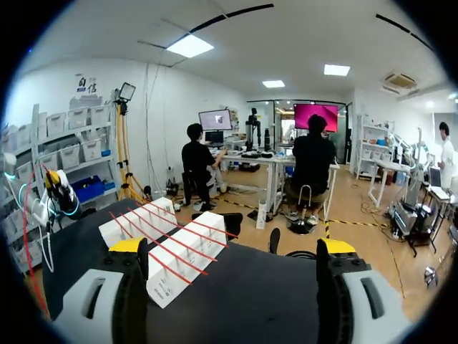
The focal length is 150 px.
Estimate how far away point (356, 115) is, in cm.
295.2
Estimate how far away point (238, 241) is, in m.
1.522
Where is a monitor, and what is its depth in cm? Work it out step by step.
Pixel: (217, 120)
Edge pixels: (215, 110), (215, 130)
Apparent size = 130 − 110 = 20 px
Physical size ≈ 34.0 cm
Distance = focal length × physical size / apparent size = 150 × 34.0 / 20 = 255.0 cm
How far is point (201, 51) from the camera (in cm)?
198.8
